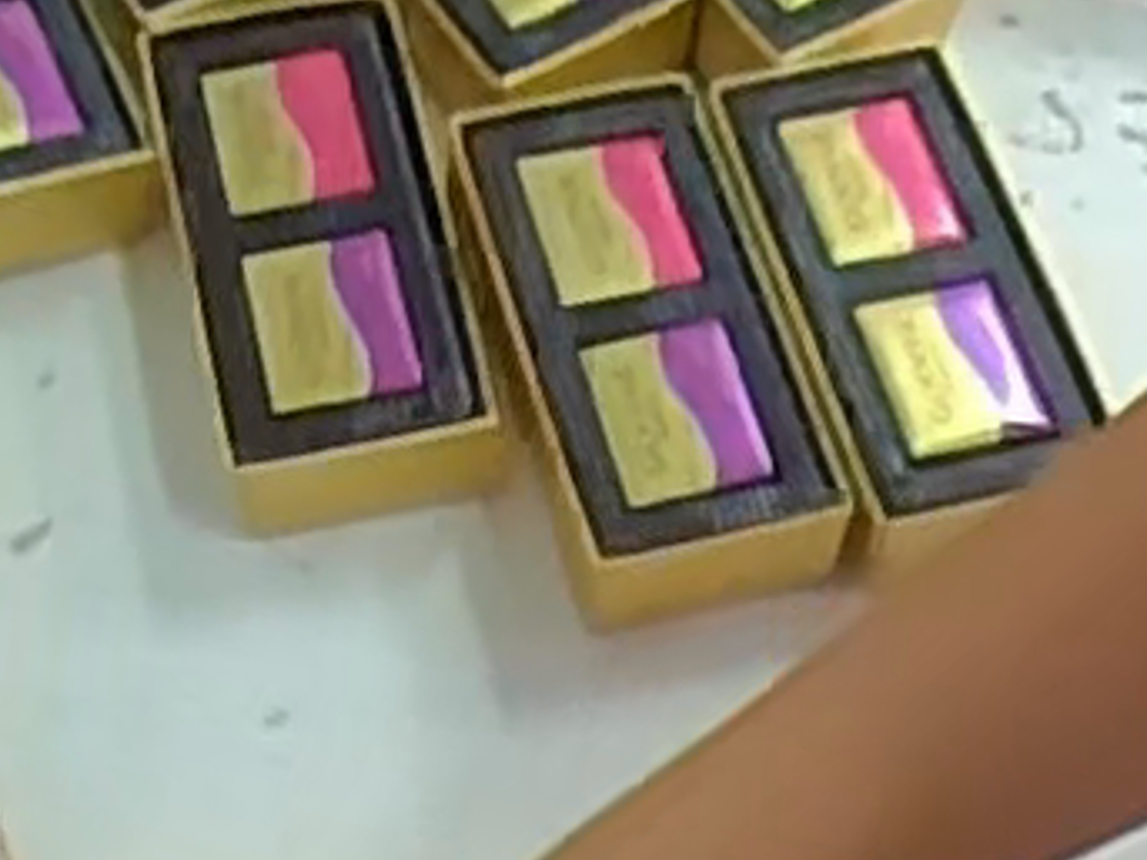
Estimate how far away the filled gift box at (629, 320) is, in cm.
48.7
